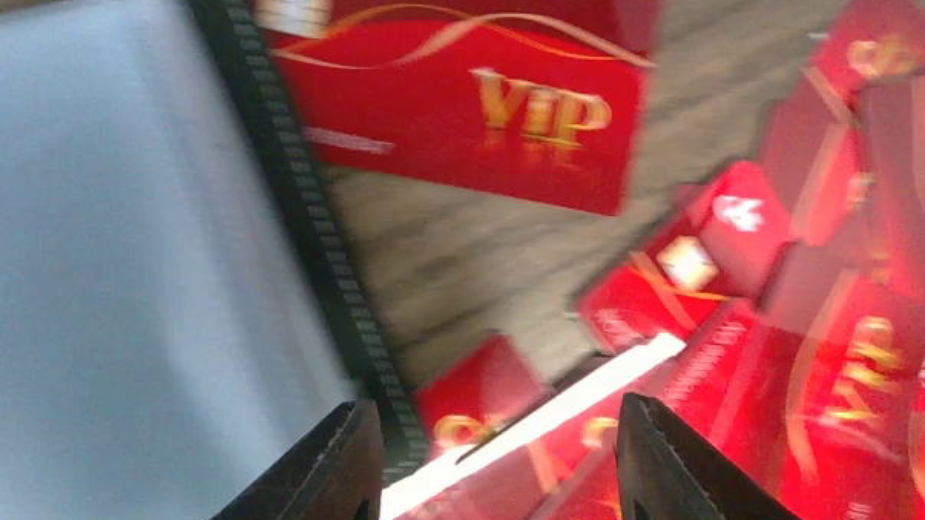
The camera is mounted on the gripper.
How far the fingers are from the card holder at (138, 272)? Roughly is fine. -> About 65 mm from the card holder at (138, 272).
